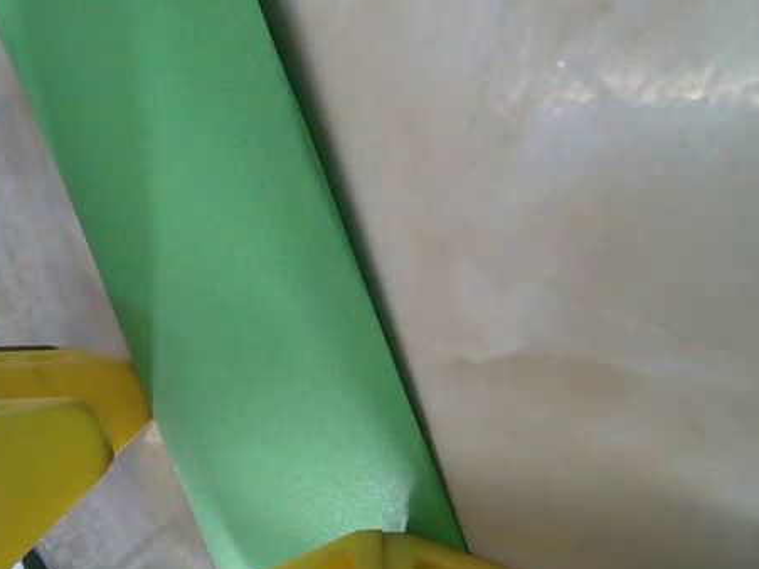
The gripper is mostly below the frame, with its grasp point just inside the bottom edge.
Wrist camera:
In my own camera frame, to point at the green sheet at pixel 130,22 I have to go up.
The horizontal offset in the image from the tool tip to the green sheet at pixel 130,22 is 40 mm to the left.
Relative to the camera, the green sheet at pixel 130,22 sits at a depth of 103 mm.
